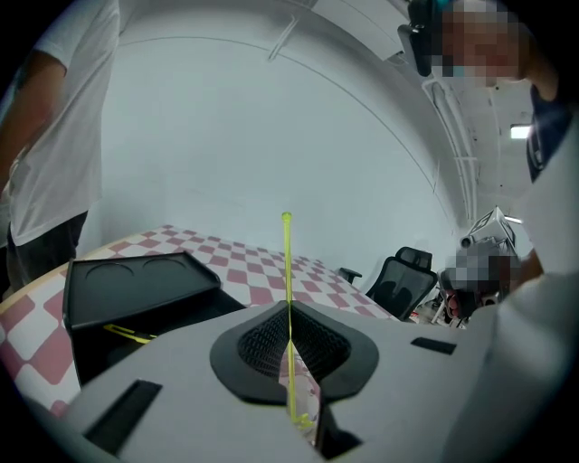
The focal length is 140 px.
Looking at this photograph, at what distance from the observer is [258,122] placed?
25.66 inches

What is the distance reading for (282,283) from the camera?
46.5 cm

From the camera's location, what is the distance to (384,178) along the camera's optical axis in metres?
1.015

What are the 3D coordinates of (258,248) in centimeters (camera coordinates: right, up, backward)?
(-17.8, -9.4, -79.2)

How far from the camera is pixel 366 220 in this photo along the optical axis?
1.027 metres

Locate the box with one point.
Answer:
(136, 290)

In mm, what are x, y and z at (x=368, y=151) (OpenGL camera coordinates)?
(643, 652, -911)

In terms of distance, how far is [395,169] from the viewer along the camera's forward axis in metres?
1.047

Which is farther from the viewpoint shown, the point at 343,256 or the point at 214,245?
the point at 343,256

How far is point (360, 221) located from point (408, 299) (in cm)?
74.5

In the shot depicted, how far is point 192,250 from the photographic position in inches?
18.16

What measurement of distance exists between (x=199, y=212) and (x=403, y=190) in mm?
1777

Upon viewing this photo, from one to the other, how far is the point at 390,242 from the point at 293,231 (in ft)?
3.496

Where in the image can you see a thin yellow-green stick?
(287, 272)

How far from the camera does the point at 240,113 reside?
1.998 feet

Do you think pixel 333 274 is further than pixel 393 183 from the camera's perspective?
No

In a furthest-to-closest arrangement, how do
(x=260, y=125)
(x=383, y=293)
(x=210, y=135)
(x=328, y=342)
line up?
1. (x=383, y=293)
2. (x=260, y=125)
3. (x=210, y=135)
4. (x=328, y=342)

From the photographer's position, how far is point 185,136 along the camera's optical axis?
1.804ft

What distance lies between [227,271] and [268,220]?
1.406 feet
